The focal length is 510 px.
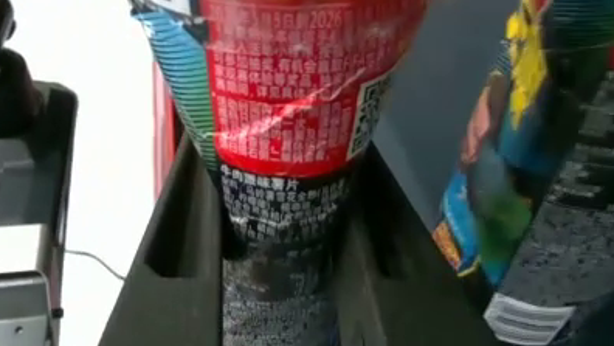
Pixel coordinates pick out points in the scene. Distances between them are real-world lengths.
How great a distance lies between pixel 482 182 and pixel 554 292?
4.3 centimetres

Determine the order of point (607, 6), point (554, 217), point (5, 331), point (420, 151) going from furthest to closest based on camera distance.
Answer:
point (5, 331), point (420, 151), point (554, 217), point (607, 6)

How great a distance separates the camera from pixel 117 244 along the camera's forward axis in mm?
1236

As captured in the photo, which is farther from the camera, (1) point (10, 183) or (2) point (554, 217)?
(1) point (10, 183)

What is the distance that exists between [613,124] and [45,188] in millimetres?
490

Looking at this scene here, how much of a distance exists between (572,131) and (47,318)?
44.3 cm

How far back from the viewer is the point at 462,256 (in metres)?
0.200

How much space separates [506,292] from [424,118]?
154 millimetres

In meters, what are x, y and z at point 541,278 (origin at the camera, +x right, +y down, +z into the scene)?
(0.073, 0.033, 0.176)

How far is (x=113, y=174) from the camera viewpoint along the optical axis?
54.31 inches

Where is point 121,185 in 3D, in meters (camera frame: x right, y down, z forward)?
(-0.514, 0.036, 1.354)

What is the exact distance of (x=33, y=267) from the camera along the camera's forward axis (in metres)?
0.430

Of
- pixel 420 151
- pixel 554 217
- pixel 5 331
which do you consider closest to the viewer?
pixel 554 217

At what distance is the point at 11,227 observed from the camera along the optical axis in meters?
0.451

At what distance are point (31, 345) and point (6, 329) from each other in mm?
28

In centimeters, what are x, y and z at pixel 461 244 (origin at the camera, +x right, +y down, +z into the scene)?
(5.5, 2.6, 19.8)

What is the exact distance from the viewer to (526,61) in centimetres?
14.9

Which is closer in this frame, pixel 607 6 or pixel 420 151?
pixel 607 6

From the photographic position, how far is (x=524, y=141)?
0.145 m

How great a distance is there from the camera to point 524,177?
0.150 metres

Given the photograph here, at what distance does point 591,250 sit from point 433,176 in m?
0.135

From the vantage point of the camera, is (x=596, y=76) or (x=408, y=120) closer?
(x=596, y=76)

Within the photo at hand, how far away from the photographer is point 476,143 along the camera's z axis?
0.178 meters
